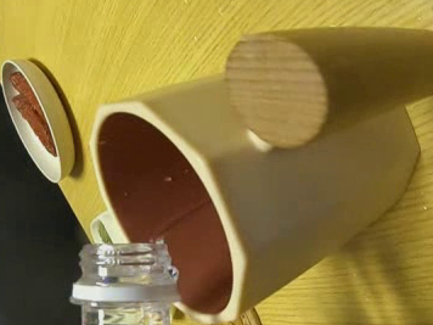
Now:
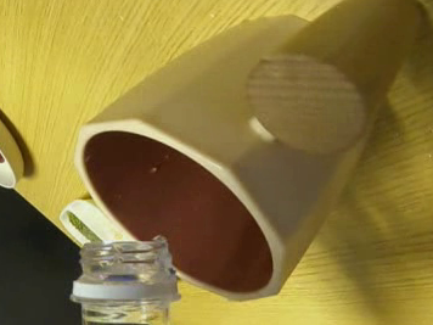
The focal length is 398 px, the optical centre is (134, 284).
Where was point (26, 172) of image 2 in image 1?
[73, 171]
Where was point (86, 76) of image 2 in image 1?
[151, 89]
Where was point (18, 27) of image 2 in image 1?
[106, 27]
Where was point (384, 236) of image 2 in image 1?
[388, 320]
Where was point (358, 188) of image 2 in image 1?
[370, 255]
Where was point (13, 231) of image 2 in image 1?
[41, 225]
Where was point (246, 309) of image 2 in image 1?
out of view
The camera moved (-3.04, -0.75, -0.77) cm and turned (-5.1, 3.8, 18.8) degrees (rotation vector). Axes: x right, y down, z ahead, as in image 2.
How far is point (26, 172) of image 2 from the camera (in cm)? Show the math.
Match in image 1: (73, 171)
Lens distortion: too large to triangulate
Estimated depth ~ 53.0 cm
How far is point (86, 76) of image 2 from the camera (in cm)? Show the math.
Match in image 1: (151, 89)
Lens distortion: too large to triangulate
Estimated depth ~ 28.5 cm
